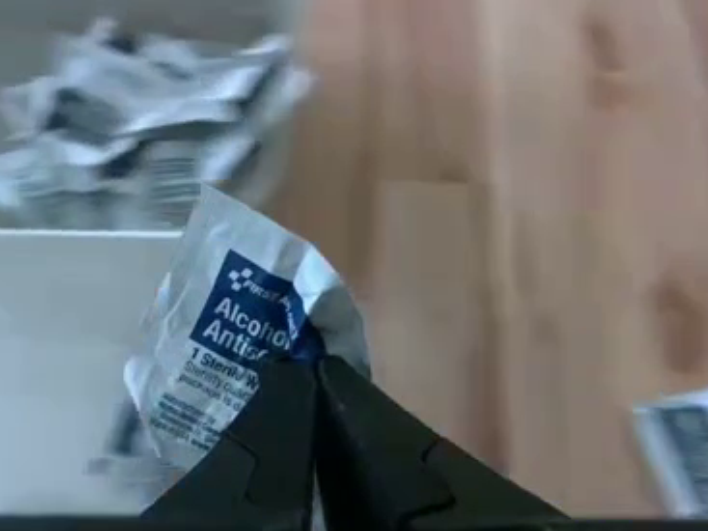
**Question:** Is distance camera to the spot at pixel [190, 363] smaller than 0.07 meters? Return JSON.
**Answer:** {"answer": false}

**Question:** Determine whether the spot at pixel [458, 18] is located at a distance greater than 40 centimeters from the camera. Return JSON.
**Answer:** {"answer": false}

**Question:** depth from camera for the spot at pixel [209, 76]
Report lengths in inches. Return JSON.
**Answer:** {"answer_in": 9.1}

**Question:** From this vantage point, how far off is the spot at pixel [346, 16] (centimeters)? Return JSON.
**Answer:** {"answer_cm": 29.0}

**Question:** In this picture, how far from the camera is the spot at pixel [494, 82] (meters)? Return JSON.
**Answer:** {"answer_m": 0.279}

